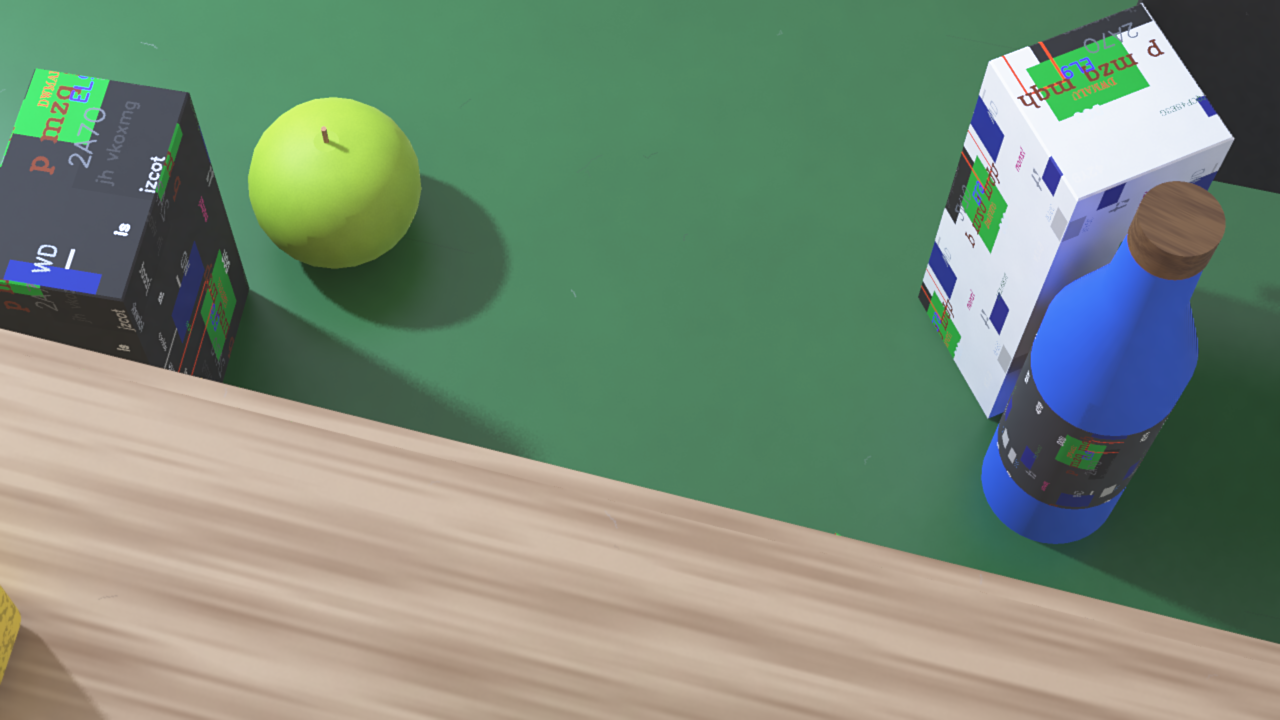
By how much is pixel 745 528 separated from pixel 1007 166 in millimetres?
465

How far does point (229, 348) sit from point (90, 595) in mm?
578

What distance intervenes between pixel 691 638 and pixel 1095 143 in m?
0.457

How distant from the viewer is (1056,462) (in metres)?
0.842

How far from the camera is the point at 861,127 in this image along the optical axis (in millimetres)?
1005

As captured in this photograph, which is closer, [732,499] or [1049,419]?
[1049,419]

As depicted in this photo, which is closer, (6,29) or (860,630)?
(860,630)

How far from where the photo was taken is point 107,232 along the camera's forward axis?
78.4cm

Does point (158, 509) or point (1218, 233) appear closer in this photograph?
point (158, 509)

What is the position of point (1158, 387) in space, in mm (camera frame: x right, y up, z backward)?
(194, -10, -782)

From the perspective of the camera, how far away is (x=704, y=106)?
1.008 metres

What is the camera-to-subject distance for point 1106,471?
33.10 inches

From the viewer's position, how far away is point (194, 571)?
37.2 cm

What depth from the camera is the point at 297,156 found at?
910 millimetres

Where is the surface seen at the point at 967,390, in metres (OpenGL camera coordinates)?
(0.148, -0.014, -0.944)

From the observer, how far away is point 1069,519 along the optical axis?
0.886m

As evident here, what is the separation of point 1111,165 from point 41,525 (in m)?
0.497

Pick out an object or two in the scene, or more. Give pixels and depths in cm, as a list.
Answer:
- box (117, 227): 78.5 cm
